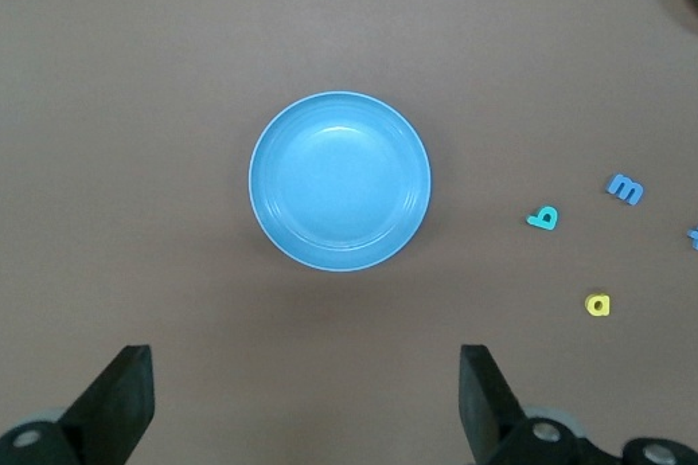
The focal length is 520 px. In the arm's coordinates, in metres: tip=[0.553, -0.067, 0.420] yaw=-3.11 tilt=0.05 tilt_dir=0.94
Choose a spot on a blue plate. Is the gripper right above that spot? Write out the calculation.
Blue plate: at (339, 182)
Going straight down, the gripper lands at: (343, 168)
Gap right in the picture: about -0.004 m
Gap up in the picture: about -0.015 m
Picture right, in the arm's axes = (cos(yaw), sin(yaw)) = (cos(-3.11), sin(-3.11)) = (-1.000, -0.032)
Picture up, in the arm's axes = (-sin(yaw), cos(yaw)) = (0.032, -1.000)
Move = gap right * picture right + gap up * picture up = -0.004 * (-1.000, -0.032) + (-0.015) * (0.032, -1.000) = (0.004, 0.015) m
Target = tip + move = (0.553, -0.067) + (0.004, 0.015) = (0.557, -0.052) m
Length of the move = sqrt(0.004^2 + 0.015^2) = 0.016 m
Lined up (within 0.02 m)? 0.016 < 0.02, so yes
